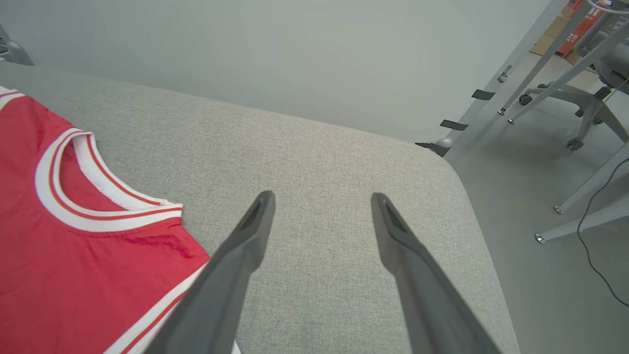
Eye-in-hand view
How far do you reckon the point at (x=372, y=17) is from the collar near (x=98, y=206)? approx. 19.9 inches
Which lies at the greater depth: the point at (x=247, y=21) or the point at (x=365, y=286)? the point at (x=247, y=21)
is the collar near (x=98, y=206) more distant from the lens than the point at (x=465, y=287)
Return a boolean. false
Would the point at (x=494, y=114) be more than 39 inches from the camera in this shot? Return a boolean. true
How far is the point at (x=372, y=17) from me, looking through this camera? approx. 17.5 inches
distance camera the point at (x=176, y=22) approx. 19.4 inches
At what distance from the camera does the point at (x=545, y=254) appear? approx. 30.9 inches
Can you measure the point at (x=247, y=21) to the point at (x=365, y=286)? approx. 20.4 inches
